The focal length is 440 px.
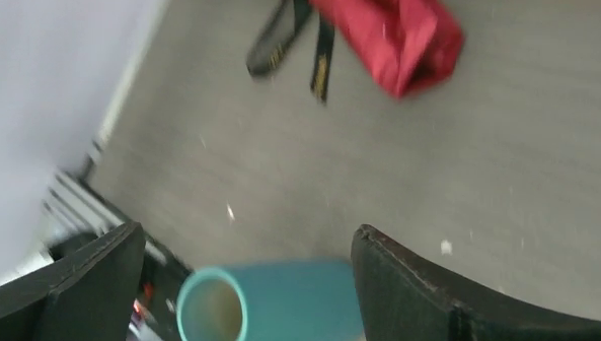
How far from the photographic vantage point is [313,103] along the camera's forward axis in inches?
22.41

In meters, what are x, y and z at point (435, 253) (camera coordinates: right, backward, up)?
(0.137, -0.467, -0.086)

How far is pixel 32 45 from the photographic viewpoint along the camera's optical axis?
2.235 ft

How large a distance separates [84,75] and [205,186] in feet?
1.178

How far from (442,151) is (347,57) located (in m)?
0.169

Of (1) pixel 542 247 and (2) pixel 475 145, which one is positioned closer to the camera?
(1) pixel 542 247

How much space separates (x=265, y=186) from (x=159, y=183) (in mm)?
198

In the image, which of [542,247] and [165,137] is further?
[165,137]

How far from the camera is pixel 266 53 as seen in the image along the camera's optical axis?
1.980 ft

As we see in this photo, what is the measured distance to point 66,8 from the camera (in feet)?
2.307

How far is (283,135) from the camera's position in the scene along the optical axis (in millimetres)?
581

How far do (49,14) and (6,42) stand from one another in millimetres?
82

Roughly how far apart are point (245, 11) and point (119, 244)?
0.593 metres

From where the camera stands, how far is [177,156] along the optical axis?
0.663m

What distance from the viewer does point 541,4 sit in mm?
468

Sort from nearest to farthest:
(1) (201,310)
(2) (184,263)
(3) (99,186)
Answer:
(1) (201,310)
(2) (184,263)
(3) (99,186)

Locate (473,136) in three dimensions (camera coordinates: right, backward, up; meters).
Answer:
(0.176, -0.473, 0.035)

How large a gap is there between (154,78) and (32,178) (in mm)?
306

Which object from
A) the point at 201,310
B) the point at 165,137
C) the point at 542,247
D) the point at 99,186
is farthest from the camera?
the point at 99,186

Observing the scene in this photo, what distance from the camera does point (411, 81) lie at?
48.3 centimetres

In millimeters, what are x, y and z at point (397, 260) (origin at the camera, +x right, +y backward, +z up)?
(23, -109, -22)

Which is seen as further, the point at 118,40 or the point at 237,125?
the point at 118,40

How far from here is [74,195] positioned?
2.515ft
